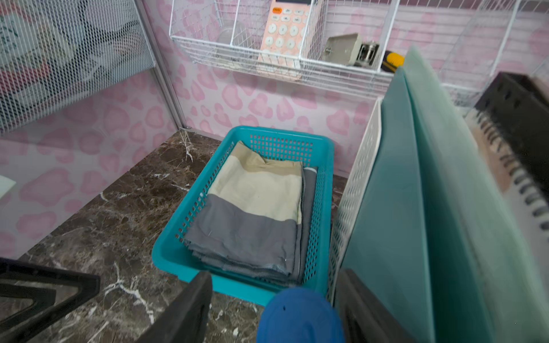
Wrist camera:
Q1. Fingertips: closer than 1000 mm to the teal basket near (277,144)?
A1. yes

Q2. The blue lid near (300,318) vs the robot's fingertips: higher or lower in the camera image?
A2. lower

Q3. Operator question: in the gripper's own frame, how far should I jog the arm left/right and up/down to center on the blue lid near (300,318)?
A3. right by 2.2 cm, down by 7.7 cm

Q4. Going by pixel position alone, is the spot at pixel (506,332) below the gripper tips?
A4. yes

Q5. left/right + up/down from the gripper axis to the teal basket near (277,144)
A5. right by 1.1 cm, down by 7.9 cm

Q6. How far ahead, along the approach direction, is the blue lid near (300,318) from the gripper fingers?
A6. 2.5 cm

